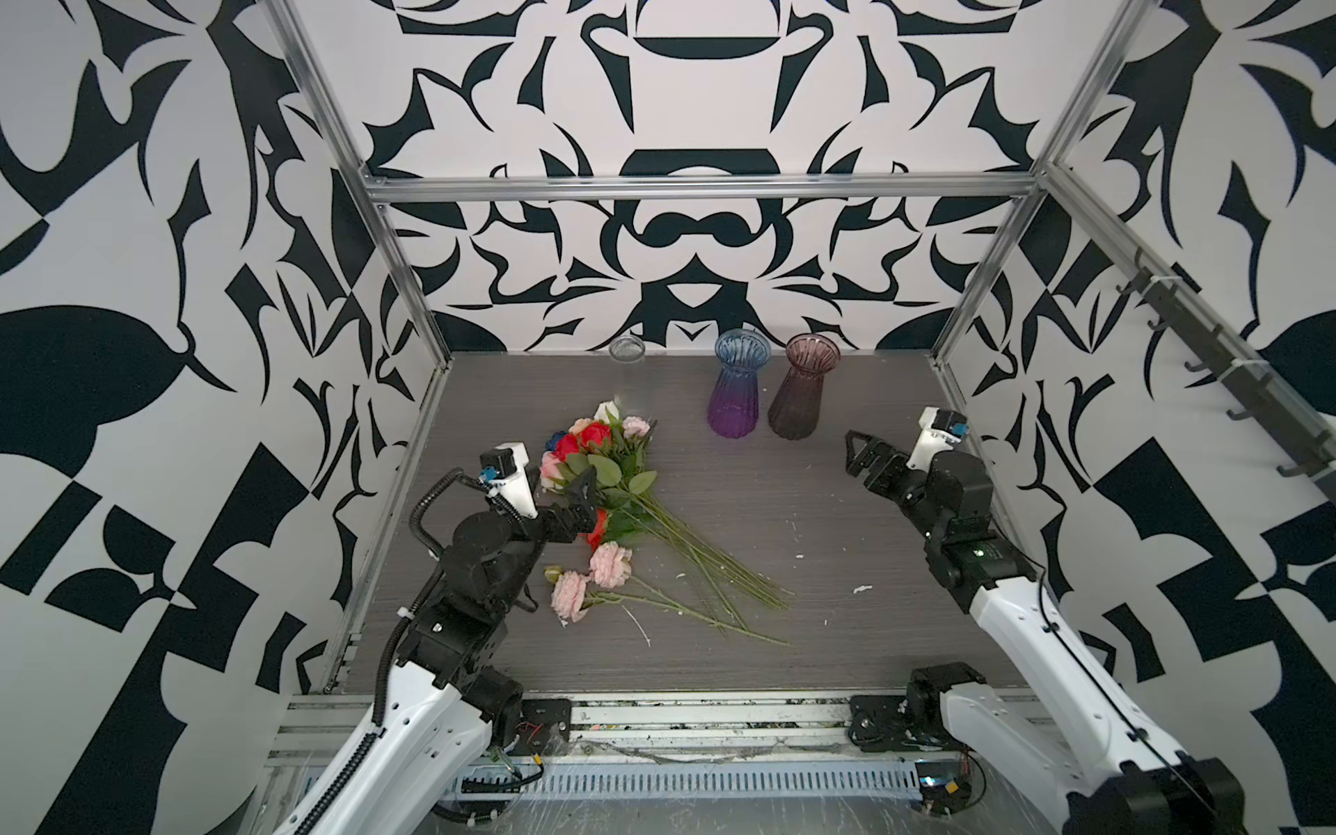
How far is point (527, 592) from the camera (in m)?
0.670
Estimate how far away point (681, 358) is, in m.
1.262
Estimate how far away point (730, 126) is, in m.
0.900
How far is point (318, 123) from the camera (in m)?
0.858
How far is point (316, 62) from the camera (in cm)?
81.3
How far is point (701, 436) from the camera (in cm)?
109.6
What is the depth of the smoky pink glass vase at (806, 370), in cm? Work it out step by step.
Opposite edges: (793, 405), (820, 334)
True size ≈ 14.2 cm
Size in pixels = sqrt((820 - 793)^2 + (405 - 334)^2) = 76 px
Focal length ≈ 530 px
Distance from the camera = focal length * true size / size in pixels = 530 * 14.2 / 76 = 99.0 cm
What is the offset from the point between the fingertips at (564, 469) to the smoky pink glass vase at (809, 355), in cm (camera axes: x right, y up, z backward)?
41.1, 18.4, -26.2
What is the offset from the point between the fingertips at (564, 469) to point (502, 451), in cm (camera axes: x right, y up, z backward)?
-5.1, 3.4, 11.4
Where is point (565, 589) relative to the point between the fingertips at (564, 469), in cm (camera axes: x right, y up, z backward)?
-1.7, -19.9, -9.1
